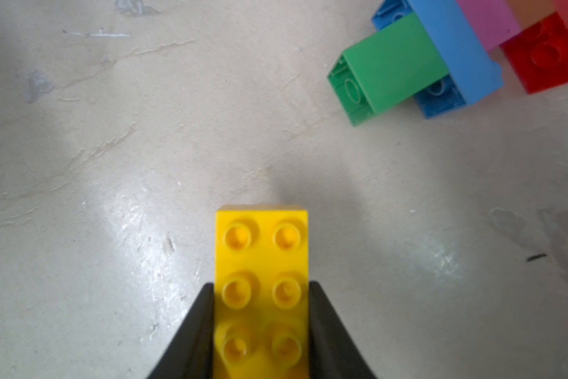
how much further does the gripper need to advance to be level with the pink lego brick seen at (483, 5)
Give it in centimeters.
~7.5 centimeters
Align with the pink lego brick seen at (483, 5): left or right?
right
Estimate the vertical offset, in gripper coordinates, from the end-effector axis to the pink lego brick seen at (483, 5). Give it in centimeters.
up 9.1 centimeters
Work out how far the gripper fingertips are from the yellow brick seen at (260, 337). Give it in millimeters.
~13 millimeters
